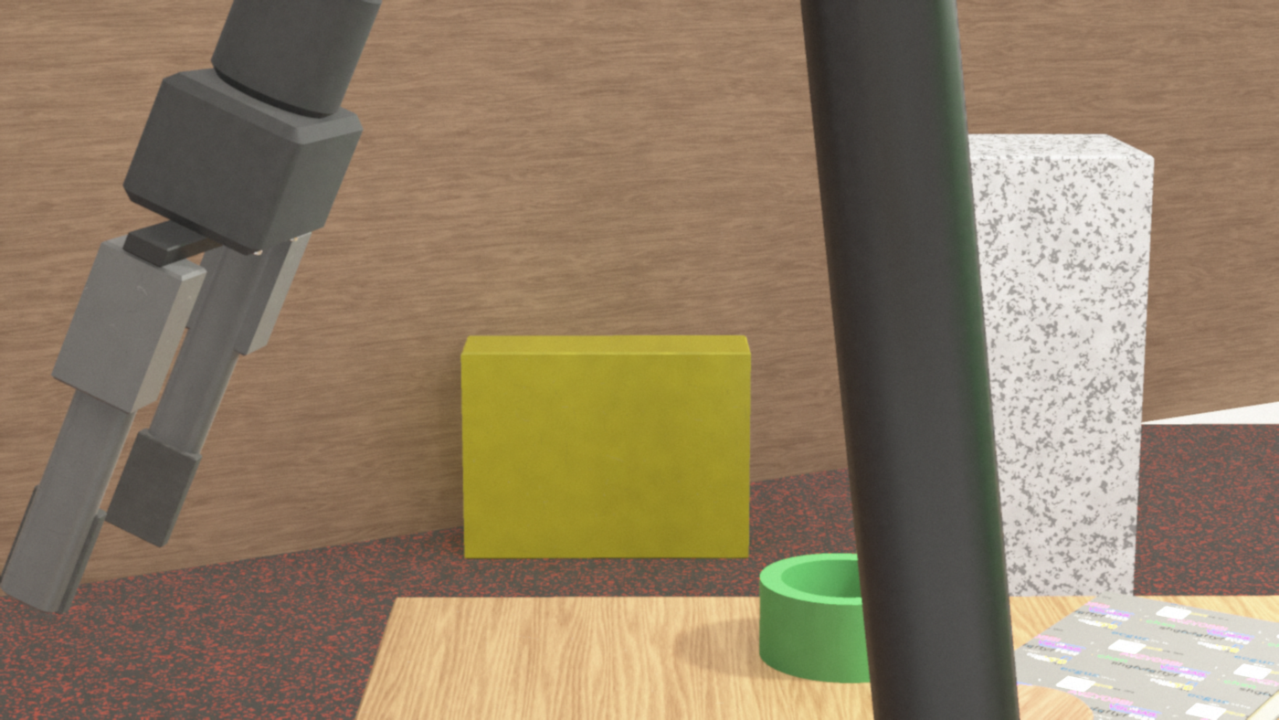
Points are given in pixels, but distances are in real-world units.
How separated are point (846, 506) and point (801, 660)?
3686 millimetres

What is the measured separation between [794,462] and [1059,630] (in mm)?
3895

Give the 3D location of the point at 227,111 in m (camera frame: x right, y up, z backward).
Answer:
(-0.120, 0.072, -0.633)

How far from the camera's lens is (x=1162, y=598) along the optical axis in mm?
1422

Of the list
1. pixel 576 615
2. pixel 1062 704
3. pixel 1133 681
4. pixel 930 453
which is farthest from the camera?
pixel 576 615

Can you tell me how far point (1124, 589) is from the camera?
3.589 meters

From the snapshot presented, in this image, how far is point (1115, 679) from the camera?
1221mm

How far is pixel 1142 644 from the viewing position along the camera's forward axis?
4.194ft

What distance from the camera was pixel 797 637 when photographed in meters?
1.271

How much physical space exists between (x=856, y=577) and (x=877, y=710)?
676 mm

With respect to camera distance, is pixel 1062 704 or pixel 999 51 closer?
pixel 1062 704

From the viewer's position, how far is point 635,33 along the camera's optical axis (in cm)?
477.5

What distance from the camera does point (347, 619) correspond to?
4162 millimetres

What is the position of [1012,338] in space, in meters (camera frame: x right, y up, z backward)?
(0.601, 0.035, -3.501)

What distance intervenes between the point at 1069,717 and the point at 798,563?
43.1cm

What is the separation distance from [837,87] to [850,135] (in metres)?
0.014

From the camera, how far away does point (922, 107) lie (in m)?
0.620

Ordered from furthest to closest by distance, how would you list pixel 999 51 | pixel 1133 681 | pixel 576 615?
pixel 999 51 > pixel 576 615 > pixel 1133 681

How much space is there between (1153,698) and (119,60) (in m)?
3.385

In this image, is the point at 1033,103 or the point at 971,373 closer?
the point at 971,373

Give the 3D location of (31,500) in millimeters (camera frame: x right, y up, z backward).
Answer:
(-183, -42, -655)

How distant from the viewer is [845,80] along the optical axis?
0.621m

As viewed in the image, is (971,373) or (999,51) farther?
(999,51)
